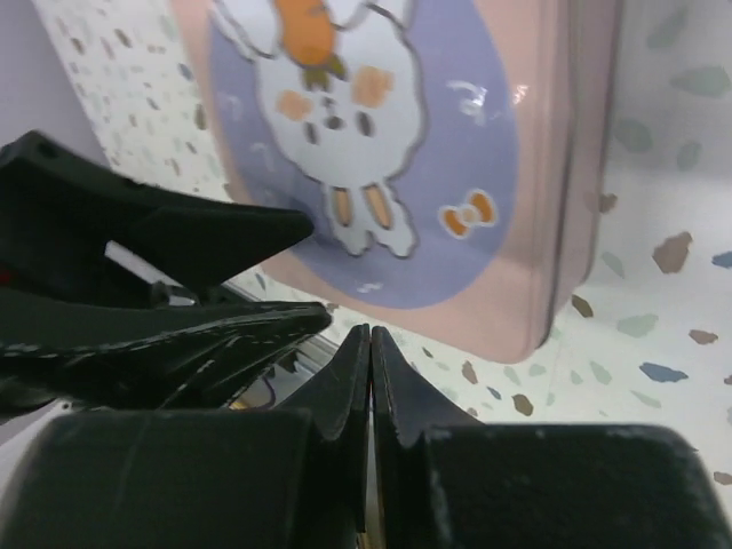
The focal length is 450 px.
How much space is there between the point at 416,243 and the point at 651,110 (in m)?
0.10

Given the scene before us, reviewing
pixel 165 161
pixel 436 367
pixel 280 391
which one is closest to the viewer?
pixel 436 367

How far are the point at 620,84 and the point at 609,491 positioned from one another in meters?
0.18

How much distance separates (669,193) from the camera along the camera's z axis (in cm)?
17.3

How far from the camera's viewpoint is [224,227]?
0.679ft

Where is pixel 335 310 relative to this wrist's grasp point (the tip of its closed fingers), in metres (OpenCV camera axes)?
(-0.033, 0.007, 0.242)

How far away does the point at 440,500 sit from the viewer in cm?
3.1

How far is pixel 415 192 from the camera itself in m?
0.17

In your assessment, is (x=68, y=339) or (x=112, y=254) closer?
(x=68, y=339)

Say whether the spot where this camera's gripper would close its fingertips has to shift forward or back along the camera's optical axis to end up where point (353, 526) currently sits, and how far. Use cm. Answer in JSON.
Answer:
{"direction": "back", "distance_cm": 7.7}

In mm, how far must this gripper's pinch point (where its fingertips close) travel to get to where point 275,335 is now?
47

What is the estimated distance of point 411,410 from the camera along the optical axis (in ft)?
0.26

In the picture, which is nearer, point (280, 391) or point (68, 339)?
point (68, 339)

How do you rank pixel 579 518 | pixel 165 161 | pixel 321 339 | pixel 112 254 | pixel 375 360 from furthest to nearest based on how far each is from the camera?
pixel 165 161 > pixel 321 339 > pixel 112 254 > pixel 375 360 > pixel 579 518

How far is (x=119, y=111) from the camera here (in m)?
0.48

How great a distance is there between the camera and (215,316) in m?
0.16

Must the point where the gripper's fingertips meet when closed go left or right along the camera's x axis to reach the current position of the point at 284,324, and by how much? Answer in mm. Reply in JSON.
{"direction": "left", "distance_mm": 34}

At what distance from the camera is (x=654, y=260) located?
0.19 m

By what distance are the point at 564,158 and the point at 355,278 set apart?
0.384ft

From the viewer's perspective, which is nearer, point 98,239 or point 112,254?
point 98,239

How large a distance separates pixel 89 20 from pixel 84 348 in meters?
0.42

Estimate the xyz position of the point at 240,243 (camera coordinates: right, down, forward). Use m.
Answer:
(-0.064, -0.018, 0.216)

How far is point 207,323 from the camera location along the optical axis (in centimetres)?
16.1

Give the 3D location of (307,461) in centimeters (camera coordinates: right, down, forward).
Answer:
(-0.6, 1.5, 3.6)

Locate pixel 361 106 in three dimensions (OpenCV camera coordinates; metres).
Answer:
(-0.005, -0.065, 0.166)

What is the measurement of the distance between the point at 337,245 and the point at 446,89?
0.10 meters

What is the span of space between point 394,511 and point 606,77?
0.529 ft
